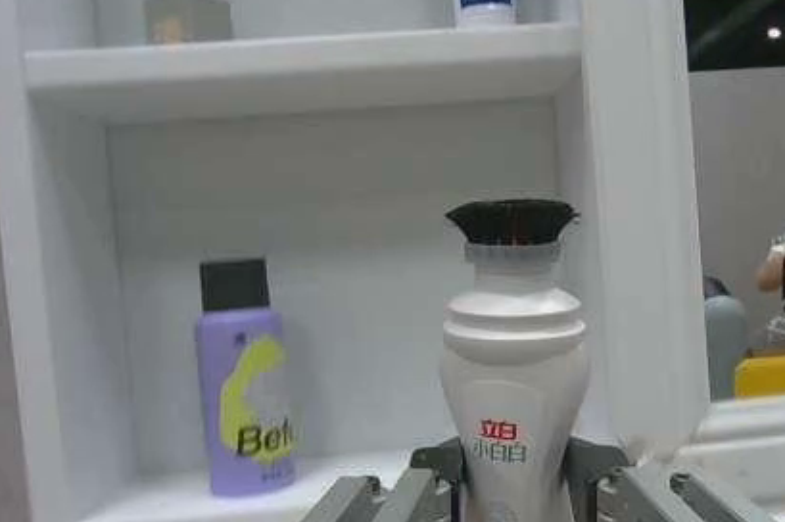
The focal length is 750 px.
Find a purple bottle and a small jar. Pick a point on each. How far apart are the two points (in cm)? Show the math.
Purple bottle: pixel (246, 405), depth ≈ 37.8 cm
Small jar: pixel (189, 12), depth ≈ 38.4 cm
Offset in the image plane ≈ 20.4 cm
Depth offset = 38.4 − 37.8 = 0.6 cm
Total distance = √(offset in the image plane² + depth offset²) = √(20.4² + 0.6²) = 20.4 cm
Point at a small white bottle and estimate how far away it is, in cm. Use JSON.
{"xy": [513, 377], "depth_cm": 20.6}
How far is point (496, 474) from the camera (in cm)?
21.5
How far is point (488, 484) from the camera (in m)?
0.217
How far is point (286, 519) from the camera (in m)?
0.357
